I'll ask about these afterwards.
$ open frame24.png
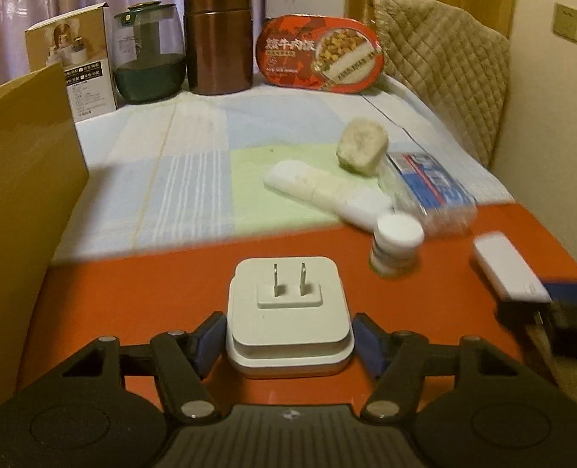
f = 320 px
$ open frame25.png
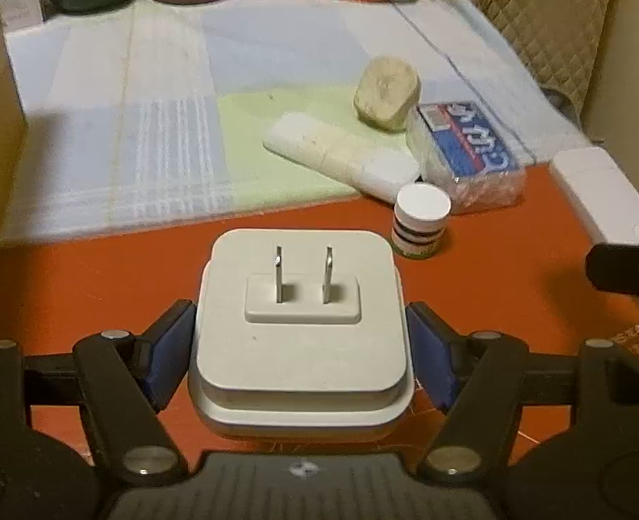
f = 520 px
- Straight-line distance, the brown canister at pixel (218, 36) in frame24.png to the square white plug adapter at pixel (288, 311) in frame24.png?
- 0.436 metres
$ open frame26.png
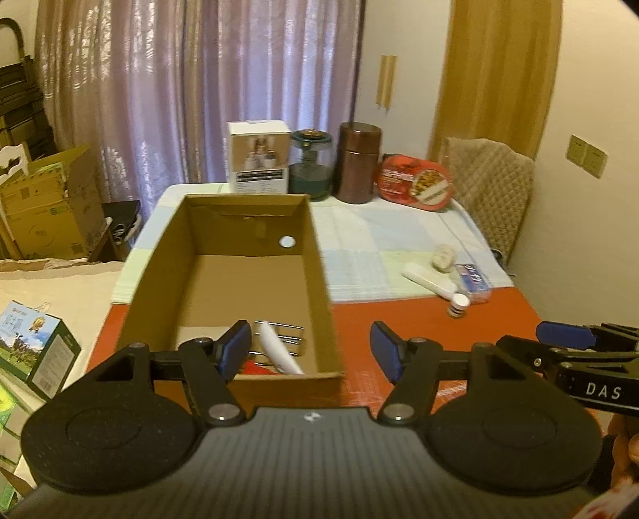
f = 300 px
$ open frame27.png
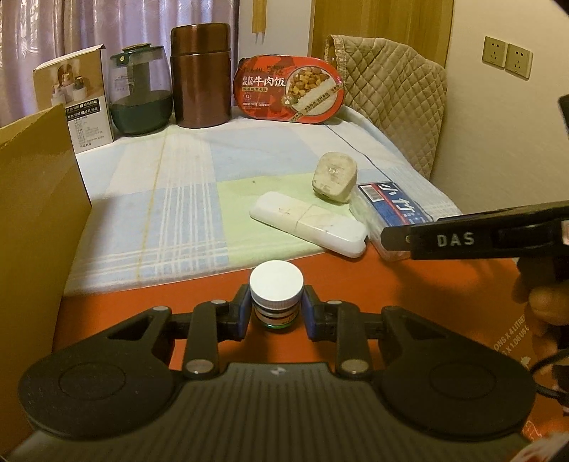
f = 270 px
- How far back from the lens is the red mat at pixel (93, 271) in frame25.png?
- 0.271 metres
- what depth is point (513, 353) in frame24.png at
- 0.151 metres
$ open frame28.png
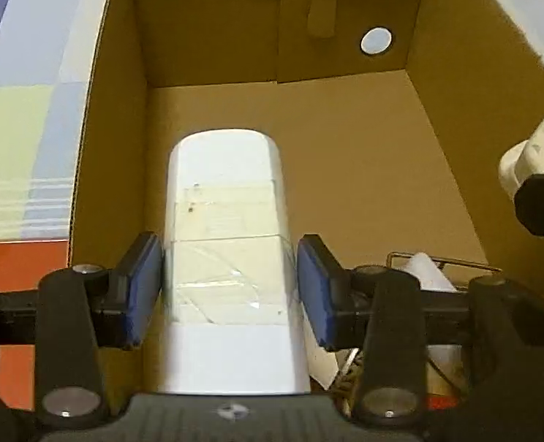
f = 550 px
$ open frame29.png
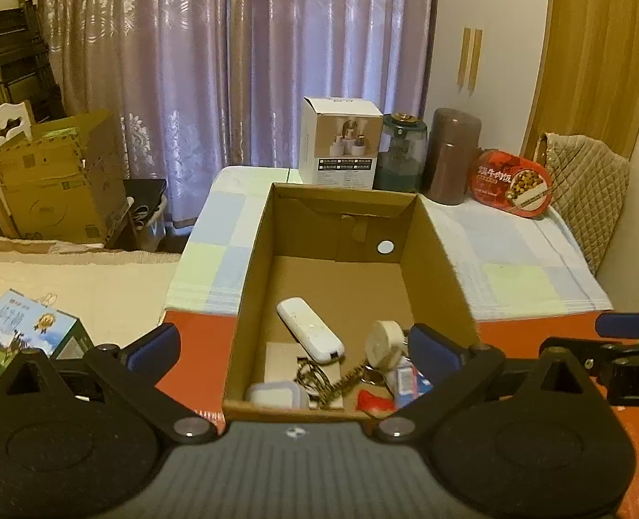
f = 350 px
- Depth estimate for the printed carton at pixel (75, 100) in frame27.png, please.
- 0.306 metres
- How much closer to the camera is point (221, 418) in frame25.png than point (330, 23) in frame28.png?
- 0.243 metres
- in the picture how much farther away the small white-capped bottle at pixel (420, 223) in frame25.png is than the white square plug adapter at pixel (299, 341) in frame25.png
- 0.150 metres
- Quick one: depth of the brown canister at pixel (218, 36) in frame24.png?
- 0.401 metres
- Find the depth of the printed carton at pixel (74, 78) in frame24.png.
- 0.355 metres
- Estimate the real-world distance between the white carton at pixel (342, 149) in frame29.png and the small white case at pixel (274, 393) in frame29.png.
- 0.468 metres
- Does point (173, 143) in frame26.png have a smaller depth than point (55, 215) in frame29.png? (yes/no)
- no
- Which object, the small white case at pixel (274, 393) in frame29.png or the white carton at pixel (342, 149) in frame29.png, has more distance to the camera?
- the white carton
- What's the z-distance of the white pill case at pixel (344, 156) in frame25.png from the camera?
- 0.325 metres
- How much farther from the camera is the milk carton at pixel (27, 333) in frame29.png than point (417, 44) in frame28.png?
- 0.135 metres
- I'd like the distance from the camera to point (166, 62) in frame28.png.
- 0.372 metres
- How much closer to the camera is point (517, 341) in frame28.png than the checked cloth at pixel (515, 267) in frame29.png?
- 0.495 metres
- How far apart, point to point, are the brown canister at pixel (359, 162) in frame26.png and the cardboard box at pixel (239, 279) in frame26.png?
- 0.403 metres
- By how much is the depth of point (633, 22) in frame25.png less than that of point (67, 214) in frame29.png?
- 0.176 metres
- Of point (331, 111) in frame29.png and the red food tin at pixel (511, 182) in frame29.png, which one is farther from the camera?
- the red food tin at pixel (511, 182) in frame29.png
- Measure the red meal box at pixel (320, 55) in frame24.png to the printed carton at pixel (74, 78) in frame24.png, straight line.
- 0.387 metres
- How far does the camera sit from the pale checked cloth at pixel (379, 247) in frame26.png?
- 0.601 metres
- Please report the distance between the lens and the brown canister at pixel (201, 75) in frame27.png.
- 0.385 metres
